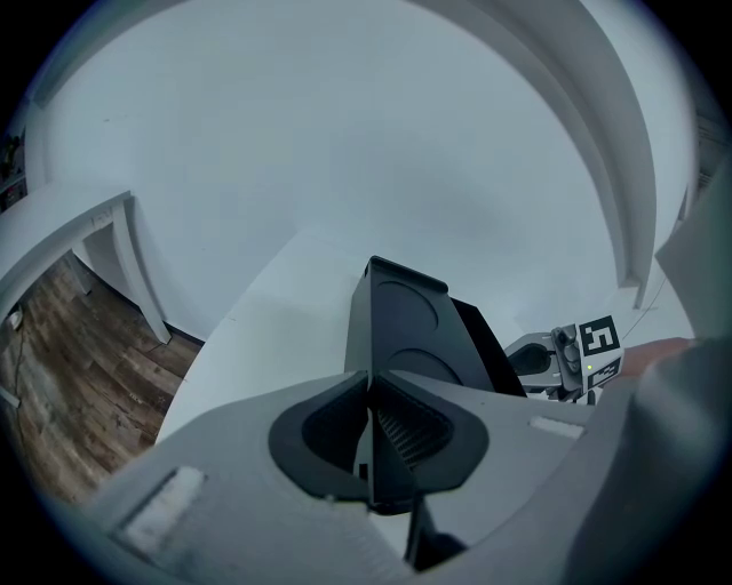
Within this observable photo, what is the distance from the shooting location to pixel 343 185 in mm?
309

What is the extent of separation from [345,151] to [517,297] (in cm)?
64.7

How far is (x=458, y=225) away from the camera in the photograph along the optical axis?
34.9cm

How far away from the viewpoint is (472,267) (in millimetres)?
413

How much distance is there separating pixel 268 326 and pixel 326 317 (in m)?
0.073

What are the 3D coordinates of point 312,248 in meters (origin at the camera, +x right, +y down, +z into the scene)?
(-0.111, -0.084, 0.340)

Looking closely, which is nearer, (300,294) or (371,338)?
(371,338)

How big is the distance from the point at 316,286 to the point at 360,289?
0.254ft

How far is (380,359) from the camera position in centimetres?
12.8

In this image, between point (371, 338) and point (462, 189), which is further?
point (462, 189)

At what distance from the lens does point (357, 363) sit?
5.68 inches

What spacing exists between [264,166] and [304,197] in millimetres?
109

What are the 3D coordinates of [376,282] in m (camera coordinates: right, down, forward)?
(0.011, -0.008, 0.196)

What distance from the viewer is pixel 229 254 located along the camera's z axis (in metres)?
0.390

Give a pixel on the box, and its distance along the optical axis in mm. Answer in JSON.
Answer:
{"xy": [406, 327], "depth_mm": 159}

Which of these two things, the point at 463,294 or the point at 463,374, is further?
the point at 463,294

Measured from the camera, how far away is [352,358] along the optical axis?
159 millimetres

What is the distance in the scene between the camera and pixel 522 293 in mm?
460
